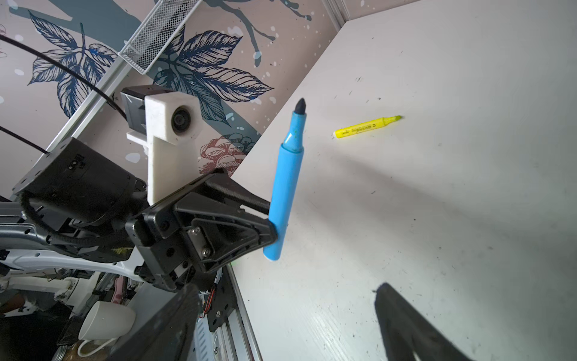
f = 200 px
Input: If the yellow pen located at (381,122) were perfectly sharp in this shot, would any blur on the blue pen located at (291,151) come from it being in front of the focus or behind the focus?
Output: in front of the focus
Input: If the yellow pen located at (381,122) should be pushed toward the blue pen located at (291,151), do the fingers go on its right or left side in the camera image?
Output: right
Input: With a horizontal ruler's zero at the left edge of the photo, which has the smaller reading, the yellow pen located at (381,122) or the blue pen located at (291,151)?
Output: the blue pen
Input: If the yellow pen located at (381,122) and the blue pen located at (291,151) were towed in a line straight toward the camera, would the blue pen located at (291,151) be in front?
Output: yes
